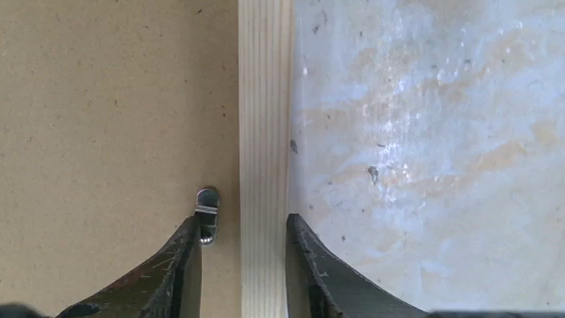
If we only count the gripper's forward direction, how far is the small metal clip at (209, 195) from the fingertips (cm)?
1.0
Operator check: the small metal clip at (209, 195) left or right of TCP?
left
